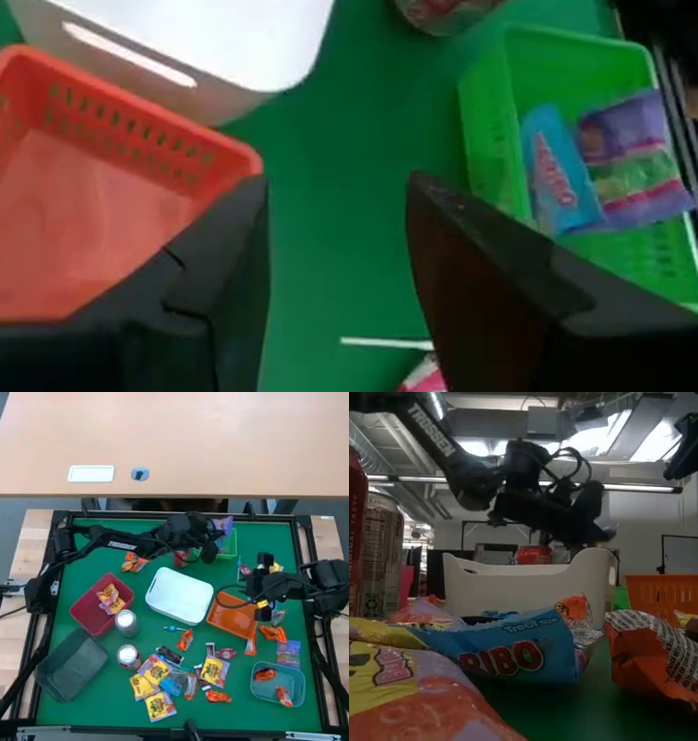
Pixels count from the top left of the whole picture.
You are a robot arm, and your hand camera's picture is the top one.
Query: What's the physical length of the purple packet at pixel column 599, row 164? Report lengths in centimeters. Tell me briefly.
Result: Roughly 6.8 cm at its longest.
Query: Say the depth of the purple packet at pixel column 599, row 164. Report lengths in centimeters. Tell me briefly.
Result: About 34.4 cm from the camera.
